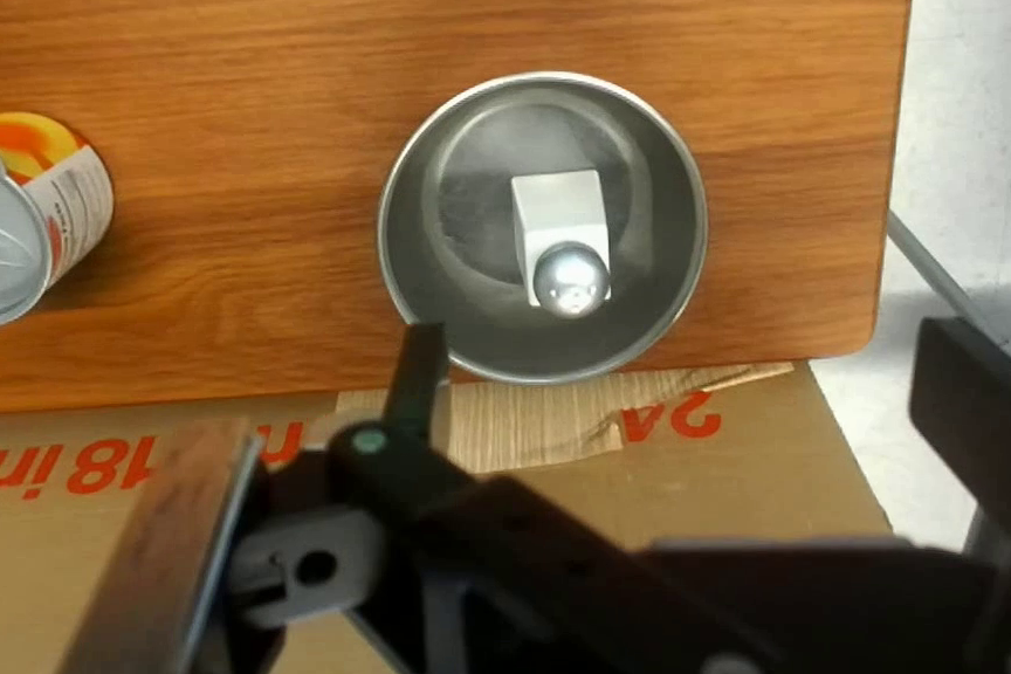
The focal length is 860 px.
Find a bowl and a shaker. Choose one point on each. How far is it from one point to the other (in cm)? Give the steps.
Bowl: pixel (662, 224), depth: about 33.4 cm
Shaker: pixel (559, 210), depth: about 31.7 cm
Difference across the image: about 4.1 cm
Depth difference = 33.4 - 31.7 = 1.7 cm
Straight-line distance = sqrt(difference across the image^2 + depth difference^2) = sqrt(4.1^2 + 1.7^2) = 4.4 cm
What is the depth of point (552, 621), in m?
0.079
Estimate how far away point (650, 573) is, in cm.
8.3
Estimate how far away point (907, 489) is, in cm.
131.2
